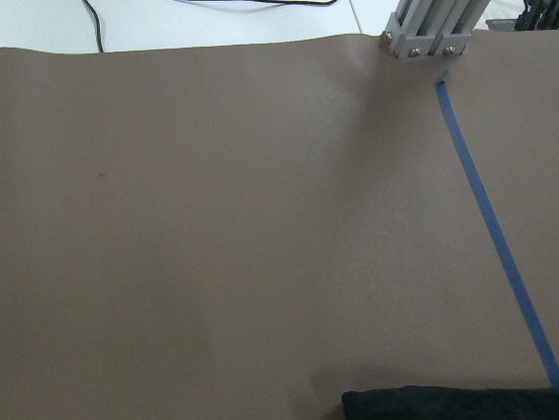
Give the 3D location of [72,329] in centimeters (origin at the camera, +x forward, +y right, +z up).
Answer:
(27.9, -12.7, -7.3)

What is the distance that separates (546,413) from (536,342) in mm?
46

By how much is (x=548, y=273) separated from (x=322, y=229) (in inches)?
6.51

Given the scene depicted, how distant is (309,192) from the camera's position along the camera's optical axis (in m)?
0.341

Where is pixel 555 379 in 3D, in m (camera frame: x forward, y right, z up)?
(0.298, 0.179, -0.110)

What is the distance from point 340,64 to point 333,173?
0.359 ft

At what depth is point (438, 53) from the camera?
41.0 cm

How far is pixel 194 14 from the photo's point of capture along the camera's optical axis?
560 mm

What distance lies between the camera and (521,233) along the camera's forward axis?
34.5 centimetres

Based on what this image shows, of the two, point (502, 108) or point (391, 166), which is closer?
point (391, 166)

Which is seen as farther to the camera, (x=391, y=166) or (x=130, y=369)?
(x=391, y=166)

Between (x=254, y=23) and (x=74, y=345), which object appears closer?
(x=74, y=345)

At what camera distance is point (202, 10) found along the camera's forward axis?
0.565 metres

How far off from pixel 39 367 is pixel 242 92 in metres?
0.245

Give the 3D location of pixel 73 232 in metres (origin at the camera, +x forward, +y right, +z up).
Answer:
(0.307, -0.139, -0.015)

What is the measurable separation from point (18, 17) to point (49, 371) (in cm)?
44.1

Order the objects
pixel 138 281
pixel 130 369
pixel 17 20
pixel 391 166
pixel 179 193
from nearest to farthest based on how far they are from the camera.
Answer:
1. pixel 130 369
2. pixel 138 281
3. pixel 179 193
4. pixel 391 166
5. pixel 17 20

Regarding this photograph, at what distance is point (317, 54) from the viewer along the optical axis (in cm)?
40.1

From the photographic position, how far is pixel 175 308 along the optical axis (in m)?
0.292

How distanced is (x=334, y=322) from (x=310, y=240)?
5.9 centimetres

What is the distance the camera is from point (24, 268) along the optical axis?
0.959 feet

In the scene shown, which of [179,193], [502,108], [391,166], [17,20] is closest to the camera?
[179,193]

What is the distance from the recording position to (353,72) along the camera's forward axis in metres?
0.397
